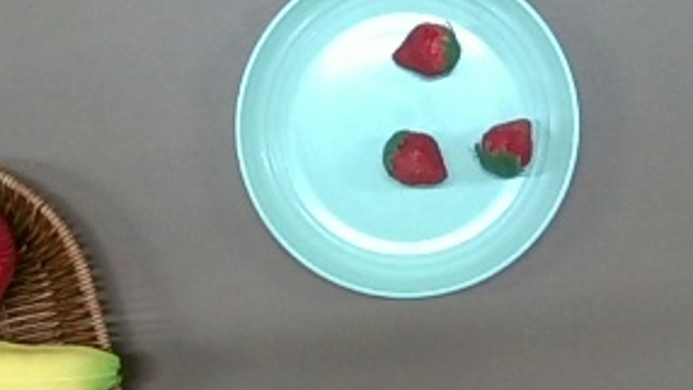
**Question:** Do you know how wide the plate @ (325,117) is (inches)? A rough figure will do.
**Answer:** 8

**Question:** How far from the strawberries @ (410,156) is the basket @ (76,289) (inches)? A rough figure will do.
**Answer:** 8

